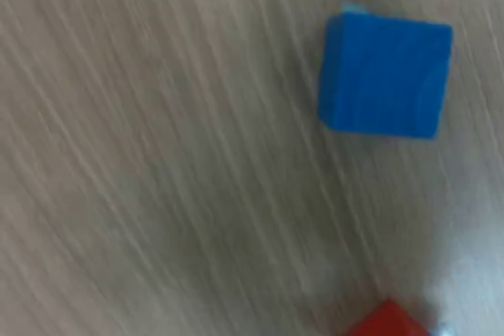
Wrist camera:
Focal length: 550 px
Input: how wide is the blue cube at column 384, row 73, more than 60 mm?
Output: no
